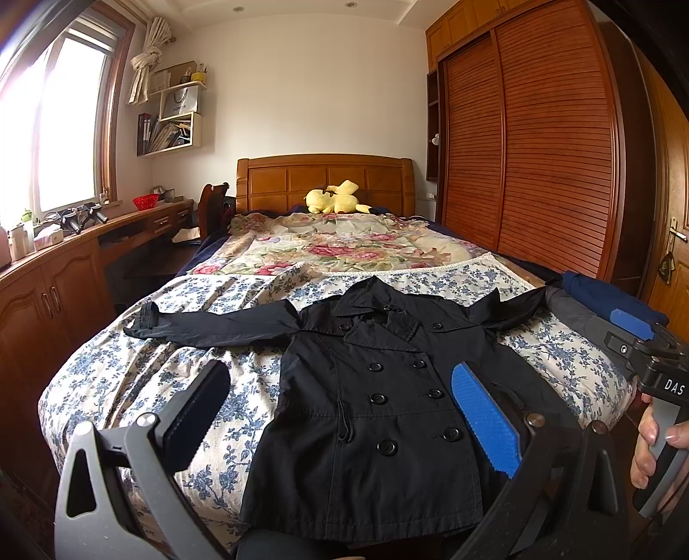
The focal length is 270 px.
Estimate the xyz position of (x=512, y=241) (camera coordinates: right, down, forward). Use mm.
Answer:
(848, -223, 1112)

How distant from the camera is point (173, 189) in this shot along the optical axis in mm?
1858

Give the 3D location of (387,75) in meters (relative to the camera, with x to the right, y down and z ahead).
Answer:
(0.388, -1.827, 1.733)

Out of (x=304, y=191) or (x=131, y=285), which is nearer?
(x=131, y=285)

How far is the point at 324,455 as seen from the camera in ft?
0.89

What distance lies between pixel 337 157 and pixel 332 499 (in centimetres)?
213.9

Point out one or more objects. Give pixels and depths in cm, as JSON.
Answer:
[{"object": "black coat", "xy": [370, 401], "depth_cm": 37.4}, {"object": "bed", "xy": [129, 379], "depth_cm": 36.2}]

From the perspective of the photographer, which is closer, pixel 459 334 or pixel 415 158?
pixel 459 334

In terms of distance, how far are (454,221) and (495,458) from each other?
1856mm

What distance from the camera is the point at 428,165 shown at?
2091 mm

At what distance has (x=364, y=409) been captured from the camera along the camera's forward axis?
1.171 ft

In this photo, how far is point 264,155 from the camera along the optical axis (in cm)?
190.5

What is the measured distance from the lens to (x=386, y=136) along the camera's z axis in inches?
77.59

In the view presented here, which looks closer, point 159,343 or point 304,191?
point 159,343

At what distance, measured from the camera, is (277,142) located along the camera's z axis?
73.96 inches

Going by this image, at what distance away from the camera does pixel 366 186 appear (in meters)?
2.02

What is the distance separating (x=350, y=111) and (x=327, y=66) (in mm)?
479

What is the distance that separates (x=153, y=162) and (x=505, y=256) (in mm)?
2683
